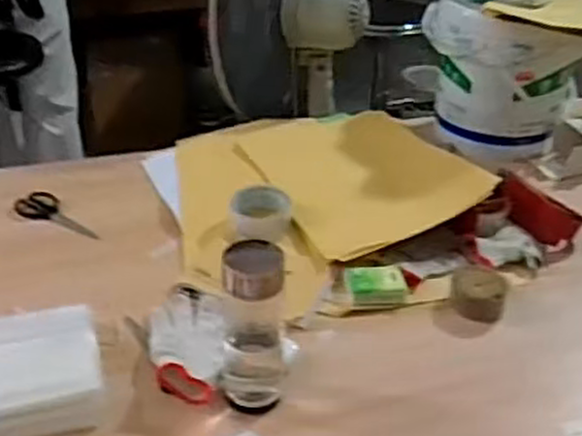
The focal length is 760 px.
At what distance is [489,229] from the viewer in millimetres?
1091

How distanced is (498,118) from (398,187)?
0.24 m

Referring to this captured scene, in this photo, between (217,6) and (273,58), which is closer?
(217,6)

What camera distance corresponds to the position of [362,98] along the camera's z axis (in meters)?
2.81

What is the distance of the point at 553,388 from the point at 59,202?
75.9cm

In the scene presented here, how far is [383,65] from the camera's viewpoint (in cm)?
274.9

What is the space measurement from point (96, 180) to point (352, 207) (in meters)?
0.43

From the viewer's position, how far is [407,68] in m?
2.74

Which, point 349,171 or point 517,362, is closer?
point 517,362

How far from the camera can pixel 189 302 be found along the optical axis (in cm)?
98.3

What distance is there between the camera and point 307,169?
124.8cm

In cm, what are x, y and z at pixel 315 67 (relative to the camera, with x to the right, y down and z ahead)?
(4.8, -29.3, 147.5)

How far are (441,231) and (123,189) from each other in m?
0.51

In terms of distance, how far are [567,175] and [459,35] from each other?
1.006 ft

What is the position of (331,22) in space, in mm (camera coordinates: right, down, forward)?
(74, -359, 1397)

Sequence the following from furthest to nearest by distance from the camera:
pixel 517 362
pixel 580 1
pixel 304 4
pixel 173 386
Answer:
1. pixel 304 4
2. pixel 580 1
3. pixel 517 362
4. pixel 173 386

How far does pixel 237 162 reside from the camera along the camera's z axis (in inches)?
49.74

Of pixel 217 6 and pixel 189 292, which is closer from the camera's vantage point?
pixel 189 292

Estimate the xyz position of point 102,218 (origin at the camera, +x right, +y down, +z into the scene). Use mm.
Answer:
(-289, 1, 1151)

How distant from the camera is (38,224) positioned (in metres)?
1.13

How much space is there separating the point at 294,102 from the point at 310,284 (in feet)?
1.96

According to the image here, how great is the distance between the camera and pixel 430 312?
0.98 meters

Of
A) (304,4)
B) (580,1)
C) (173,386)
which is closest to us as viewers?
(173,386)
